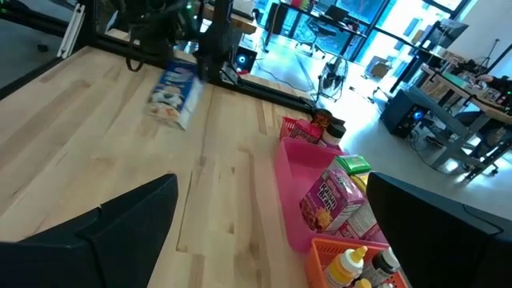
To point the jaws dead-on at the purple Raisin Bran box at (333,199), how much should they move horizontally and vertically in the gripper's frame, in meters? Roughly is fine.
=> 0.12 meters to the right; 0.19 meters down.
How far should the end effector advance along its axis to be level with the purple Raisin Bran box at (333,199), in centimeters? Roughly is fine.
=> ~28 centimeters.
